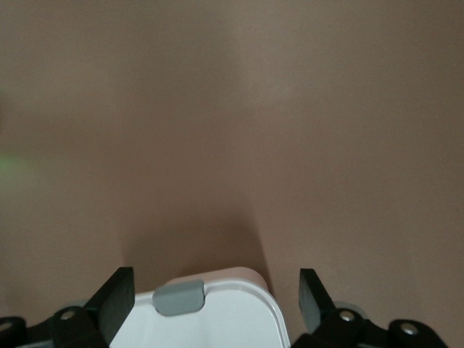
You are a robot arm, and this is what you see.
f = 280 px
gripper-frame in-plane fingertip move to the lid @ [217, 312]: Left: 10mm and down: 114mm.
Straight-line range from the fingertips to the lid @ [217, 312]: 198mm.
